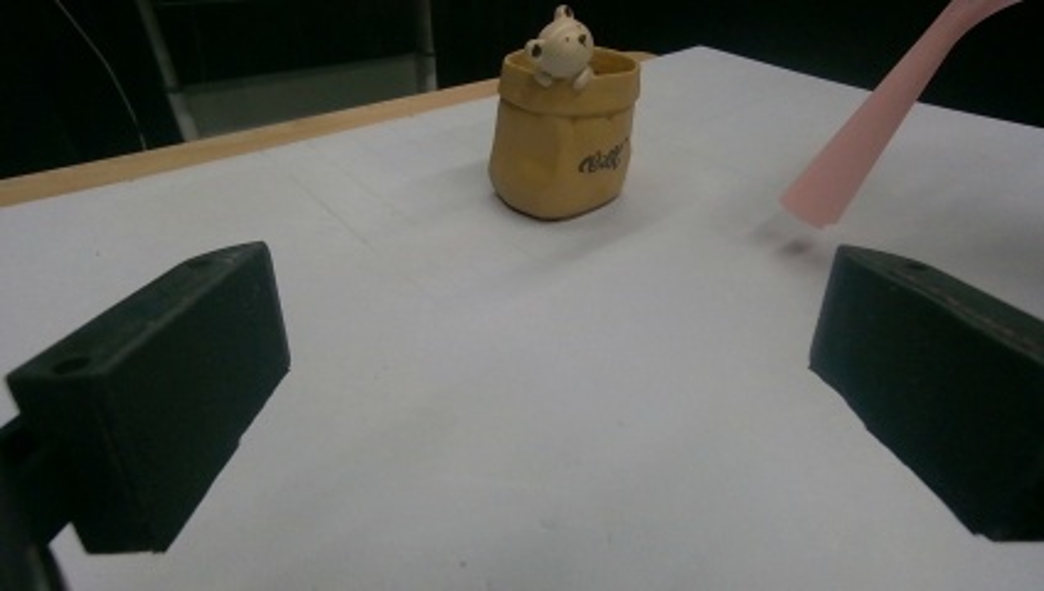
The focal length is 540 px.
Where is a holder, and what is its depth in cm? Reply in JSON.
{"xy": [565, 141], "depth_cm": 27.8}
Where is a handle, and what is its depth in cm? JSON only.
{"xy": [850, 158], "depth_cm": 25.0}
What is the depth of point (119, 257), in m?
0.26
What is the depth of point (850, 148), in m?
0.25
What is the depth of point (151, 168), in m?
0.38
